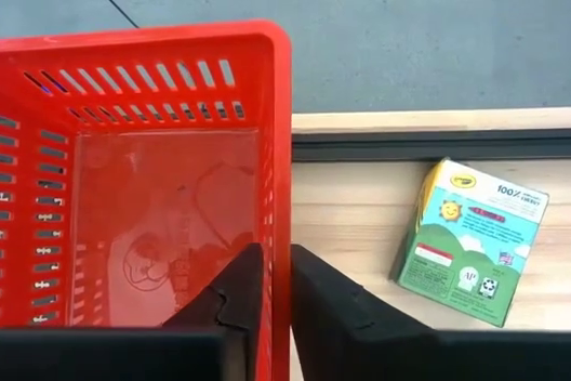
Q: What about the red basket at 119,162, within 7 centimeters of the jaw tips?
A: No.
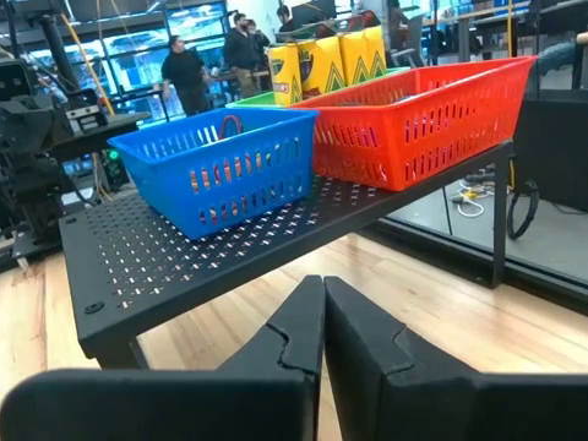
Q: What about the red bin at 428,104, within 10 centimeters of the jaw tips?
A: No.
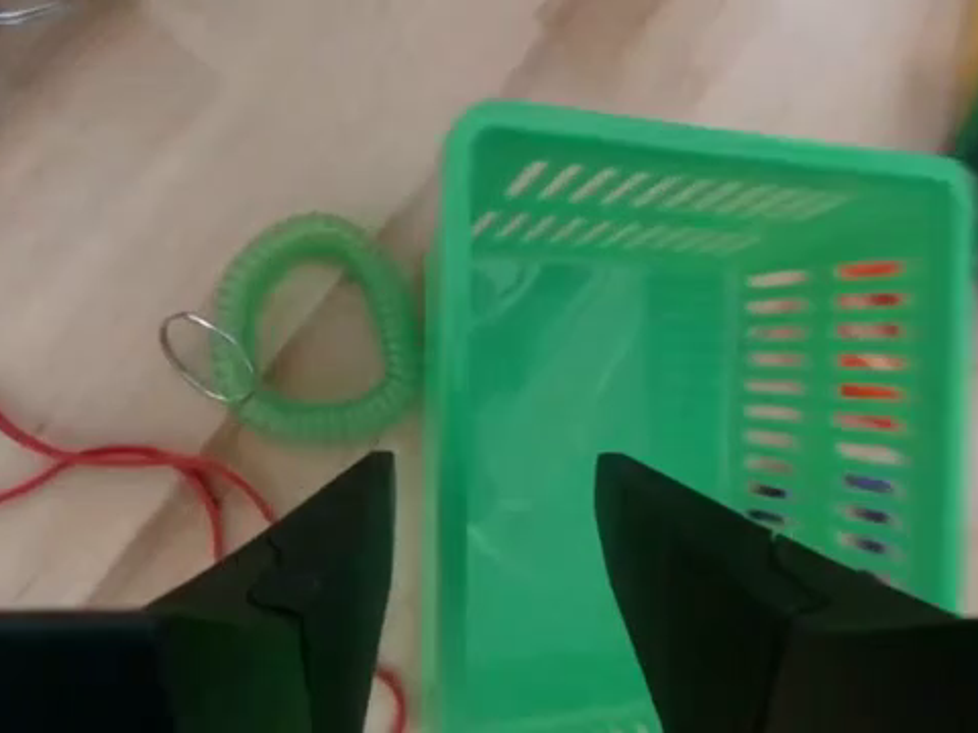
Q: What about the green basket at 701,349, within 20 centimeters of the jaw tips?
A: Yes.
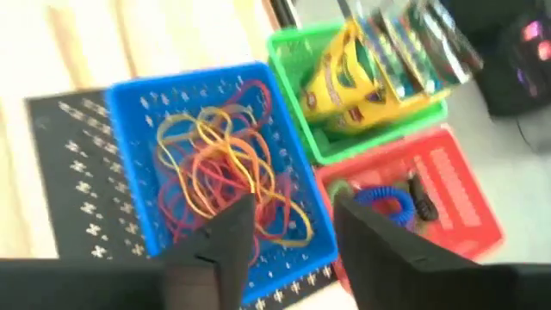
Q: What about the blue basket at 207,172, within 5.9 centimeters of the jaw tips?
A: No.
